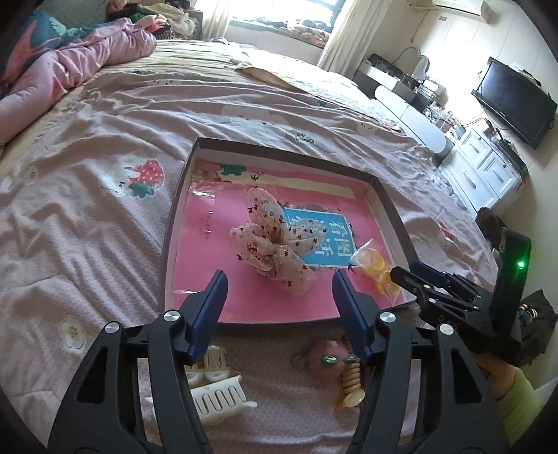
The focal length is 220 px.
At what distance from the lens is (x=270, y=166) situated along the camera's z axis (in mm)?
307

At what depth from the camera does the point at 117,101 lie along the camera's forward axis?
0.315 meters

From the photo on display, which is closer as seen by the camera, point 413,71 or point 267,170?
point 267,170

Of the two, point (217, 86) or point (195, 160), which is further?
point (217, 86)

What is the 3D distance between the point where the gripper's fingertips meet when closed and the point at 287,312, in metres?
0.079

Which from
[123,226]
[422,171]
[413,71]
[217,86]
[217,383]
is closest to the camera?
[217,383]

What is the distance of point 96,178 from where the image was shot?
0.196 metres

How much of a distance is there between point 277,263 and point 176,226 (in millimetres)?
103

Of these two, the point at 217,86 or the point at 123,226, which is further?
the point at 217,86

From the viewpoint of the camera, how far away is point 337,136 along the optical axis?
1.504ft

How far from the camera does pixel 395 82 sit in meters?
1.556

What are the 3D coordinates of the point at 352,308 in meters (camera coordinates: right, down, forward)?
(0.033, 0.038, 0.087)

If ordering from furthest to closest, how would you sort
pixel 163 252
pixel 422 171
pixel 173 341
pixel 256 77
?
pixel 256 77 → pixel 422 171 → pixel 163 252 → pixel 173 341

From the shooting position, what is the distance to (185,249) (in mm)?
196

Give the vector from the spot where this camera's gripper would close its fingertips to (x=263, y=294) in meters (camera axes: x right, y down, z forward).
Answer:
(-0.014, 0.033, 0.065)

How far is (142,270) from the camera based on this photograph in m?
0.165

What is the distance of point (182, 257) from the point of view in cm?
19.0

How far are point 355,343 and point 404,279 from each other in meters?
0.149

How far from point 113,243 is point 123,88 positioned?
456 mm

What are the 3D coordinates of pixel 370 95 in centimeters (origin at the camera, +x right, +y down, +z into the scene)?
(105.2, -145.9, 198.2)

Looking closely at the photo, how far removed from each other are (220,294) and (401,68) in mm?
3248

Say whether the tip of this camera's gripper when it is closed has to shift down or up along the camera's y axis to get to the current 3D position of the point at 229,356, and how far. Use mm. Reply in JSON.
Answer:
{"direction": "down", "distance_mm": 74}

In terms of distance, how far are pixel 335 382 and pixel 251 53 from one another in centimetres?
143.2

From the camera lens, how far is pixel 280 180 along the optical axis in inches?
12.05

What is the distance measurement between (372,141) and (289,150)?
1.072ft

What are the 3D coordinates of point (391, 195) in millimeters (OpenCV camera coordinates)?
(226, -56, 388)

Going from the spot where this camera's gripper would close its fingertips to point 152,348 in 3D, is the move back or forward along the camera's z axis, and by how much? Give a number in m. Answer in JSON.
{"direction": "back", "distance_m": 0.077}
